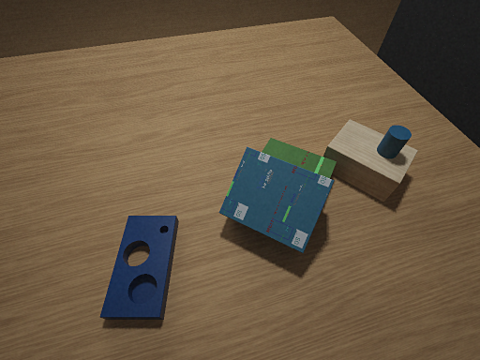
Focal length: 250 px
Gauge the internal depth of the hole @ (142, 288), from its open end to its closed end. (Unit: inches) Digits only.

0.5

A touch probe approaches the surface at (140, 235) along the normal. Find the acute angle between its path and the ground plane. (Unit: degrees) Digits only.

88

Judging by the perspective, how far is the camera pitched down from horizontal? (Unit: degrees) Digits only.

54

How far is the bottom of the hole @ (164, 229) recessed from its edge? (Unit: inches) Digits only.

0.4

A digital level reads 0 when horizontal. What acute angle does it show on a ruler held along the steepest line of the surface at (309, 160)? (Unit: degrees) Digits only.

0

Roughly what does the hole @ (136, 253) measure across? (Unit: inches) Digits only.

1.1

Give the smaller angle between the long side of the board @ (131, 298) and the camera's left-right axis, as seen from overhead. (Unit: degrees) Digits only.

90

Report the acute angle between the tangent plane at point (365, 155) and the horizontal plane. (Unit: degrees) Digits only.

0

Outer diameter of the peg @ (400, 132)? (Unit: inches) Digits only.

0.9

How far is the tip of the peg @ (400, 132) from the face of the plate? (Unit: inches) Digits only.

1.3

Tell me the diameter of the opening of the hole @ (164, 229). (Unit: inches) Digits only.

0.4

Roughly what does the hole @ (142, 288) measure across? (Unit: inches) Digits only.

1.1

